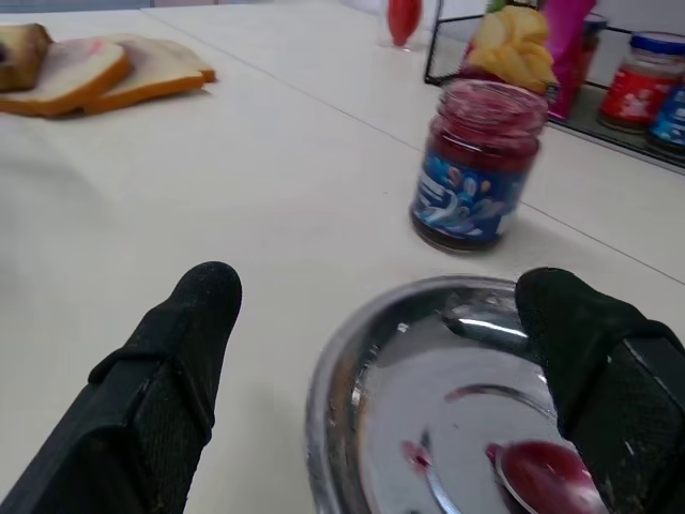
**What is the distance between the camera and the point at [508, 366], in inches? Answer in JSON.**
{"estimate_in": 7.1}

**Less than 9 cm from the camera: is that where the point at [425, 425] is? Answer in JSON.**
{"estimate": false}

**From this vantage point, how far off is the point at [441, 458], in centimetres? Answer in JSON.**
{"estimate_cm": 14.8}

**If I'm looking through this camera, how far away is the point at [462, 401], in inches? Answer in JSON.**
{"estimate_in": 6.6}

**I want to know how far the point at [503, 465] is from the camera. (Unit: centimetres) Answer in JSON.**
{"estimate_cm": 14.7}

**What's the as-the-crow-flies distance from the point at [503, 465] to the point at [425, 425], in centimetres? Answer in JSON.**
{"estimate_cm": 2.9}

